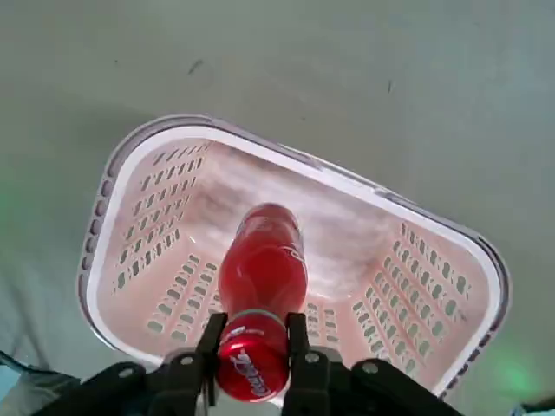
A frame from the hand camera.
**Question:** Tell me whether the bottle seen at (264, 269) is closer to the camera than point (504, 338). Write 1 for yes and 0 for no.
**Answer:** 1

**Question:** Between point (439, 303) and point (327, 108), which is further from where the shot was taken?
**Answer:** point (327, 108)

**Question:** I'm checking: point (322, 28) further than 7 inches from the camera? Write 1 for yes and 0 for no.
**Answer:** 1

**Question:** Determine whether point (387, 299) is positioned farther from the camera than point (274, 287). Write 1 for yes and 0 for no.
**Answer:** 1

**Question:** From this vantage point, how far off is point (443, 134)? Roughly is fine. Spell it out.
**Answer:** fourteen inches

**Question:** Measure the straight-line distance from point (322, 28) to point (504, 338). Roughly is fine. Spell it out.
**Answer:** eighteen inches

